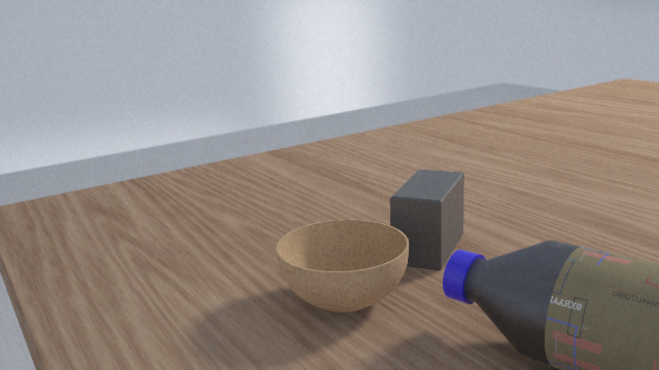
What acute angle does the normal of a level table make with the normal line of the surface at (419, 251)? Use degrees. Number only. 90
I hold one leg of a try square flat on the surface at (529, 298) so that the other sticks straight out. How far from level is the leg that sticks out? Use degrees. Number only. 27
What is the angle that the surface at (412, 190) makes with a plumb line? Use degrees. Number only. 90
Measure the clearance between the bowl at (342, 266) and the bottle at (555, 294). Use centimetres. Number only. 3.1
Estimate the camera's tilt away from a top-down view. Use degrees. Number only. 72
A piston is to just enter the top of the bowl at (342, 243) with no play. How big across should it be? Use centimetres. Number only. 8.3
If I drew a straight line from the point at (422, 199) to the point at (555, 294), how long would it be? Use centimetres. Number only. 15.0
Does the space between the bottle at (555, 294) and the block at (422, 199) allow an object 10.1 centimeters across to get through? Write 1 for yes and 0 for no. 0
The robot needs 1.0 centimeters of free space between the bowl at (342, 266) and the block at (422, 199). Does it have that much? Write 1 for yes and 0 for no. 1
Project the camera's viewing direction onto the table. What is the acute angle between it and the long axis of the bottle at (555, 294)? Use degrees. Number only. 48
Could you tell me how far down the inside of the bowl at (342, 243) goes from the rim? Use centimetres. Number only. 3.6
